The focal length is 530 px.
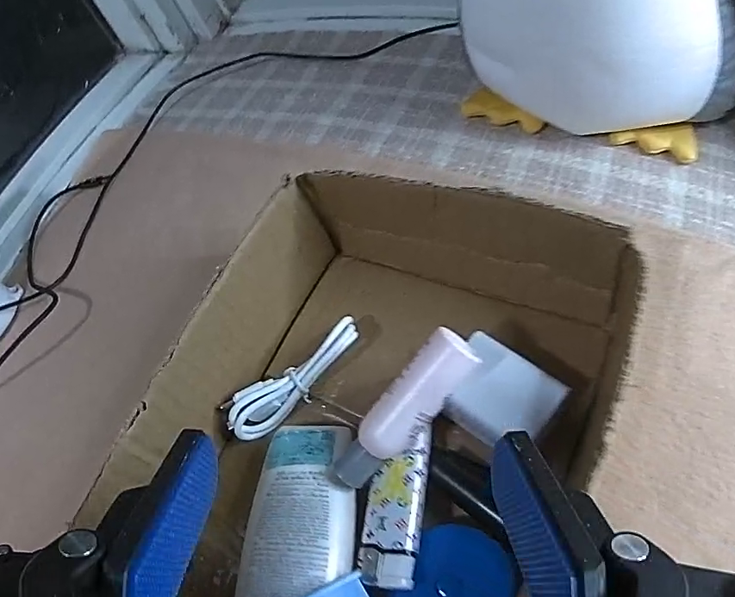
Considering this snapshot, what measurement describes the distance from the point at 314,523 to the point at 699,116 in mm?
296

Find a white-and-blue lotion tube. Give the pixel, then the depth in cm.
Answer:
[294,566], 18.1 cm

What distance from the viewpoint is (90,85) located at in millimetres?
479

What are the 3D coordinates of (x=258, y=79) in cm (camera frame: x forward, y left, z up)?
(43.0, 9.3, 19.1)

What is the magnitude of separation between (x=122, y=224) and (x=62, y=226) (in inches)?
3.16

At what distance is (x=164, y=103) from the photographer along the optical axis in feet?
1.502

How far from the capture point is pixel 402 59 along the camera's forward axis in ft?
1.264

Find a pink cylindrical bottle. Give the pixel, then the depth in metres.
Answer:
(419,385), 0.190 metres

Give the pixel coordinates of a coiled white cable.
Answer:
(294, 381)

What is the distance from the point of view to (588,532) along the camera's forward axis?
7.6 cm

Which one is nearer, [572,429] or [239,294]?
[572,429]

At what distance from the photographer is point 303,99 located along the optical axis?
0.393m

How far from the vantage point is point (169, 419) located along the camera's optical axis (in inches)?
8.57

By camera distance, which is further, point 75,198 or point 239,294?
point 75,198

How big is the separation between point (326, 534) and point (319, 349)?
0.274ft

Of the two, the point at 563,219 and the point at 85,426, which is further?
the point at 85,426

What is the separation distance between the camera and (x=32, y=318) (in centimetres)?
35.2

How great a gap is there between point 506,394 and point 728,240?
0.158 metres

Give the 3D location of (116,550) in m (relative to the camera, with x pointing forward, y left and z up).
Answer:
(0.071, 0.039, -0.040)

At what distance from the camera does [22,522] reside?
0.261 meters
